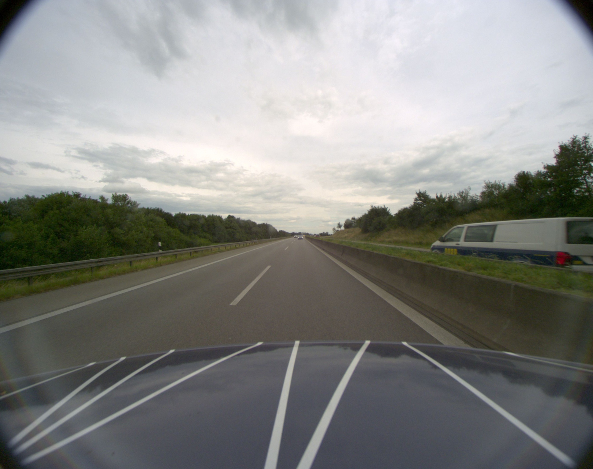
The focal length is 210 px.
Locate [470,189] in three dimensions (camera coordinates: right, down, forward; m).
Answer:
(28.93, -7.85, 34.77)

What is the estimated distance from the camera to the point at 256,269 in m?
10.4

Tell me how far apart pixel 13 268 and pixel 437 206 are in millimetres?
48880

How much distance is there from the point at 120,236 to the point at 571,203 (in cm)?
5257

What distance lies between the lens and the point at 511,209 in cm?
2322

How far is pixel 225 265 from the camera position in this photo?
12.2 metres

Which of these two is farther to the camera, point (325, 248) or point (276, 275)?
point (325, 248)

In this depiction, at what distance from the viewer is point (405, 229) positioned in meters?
45.0

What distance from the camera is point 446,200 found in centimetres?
3328

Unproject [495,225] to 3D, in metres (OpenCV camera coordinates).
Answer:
(23.21, -1.37, 24.47)

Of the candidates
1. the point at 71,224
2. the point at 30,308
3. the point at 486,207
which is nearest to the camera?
the point at 30,308

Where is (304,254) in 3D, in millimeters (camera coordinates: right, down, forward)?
(526, 1459, 16679)

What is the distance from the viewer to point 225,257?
16.3 metres

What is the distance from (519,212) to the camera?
22.9 meters

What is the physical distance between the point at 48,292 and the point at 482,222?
3744cm

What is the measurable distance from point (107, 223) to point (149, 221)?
11.6 meters

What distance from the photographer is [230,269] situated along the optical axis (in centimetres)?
1063

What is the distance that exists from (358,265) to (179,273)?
27.6ft

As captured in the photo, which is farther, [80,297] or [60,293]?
[60,293]

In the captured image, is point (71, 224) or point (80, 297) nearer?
point (80, 297)

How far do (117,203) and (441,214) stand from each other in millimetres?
52749

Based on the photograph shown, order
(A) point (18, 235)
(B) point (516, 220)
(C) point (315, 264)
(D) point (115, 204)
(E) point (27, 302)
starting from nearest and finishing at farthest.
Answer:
(E) point (27, 302) → (C) point (315, 264) → (A) point (18, 235) → (B) point (516, 220) → (D) point (115, 204)

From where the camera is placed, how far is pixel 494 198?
28.6 meters
